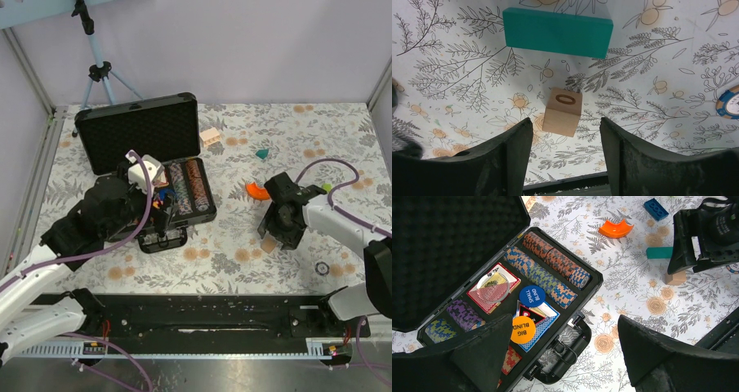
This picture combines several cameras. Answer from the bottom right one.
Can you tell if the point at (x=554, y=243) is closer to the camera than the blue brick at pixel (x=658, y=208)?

Yes.

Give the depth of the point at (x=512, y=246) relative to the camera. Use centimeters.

That's 38.2 centimeters.

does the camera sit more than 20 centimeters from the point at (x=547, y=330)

Yes.

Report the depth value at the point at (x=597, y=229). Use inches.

18.2 inches, roughly.

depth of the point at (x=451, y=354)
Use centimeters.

I'd estimate 7.1 centimeters.

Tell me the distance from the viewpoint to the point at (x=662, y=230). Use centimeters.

It's roughly 45.5 centimeters from the lens.

